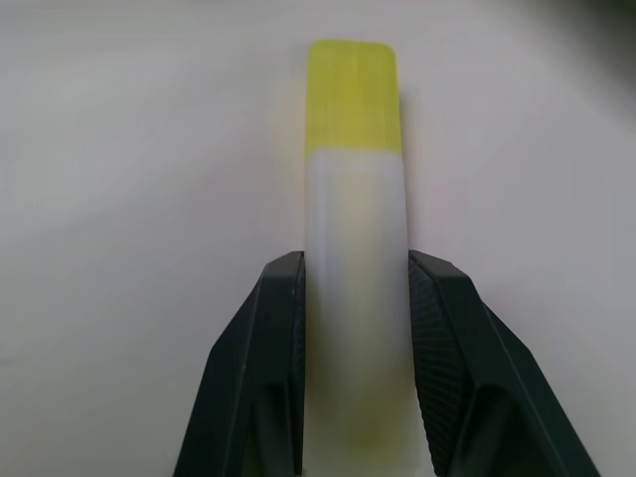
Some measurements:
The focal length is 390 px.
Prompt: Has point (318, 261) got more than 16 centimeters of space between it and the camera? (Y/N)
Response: N

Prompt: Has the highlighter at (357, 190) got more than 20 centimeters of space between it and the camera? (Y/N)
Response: N

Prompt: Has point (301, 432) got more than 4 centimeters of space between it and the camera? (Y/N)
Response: Y

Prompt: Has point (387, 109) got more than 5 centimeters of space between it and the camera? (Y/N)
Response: Y

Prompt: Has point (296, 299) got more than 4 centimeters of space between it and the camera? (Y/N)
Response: Y

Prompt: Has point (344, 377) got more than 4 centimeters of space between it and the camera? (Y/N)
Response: Y

